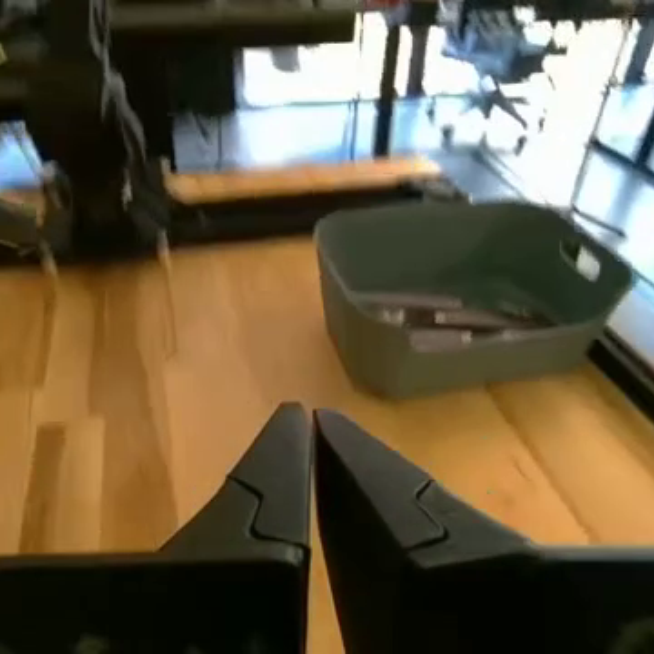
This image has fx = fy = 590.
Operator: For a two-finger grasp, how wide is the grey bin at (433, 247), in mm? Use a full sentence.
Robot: The real width of the grey bin at (433, 247) is roughly 213mm.
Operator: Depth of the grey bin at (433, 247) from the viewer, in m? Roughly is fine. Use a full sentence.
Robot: The depth of the grey bin at (433, 247) is 0.50m.
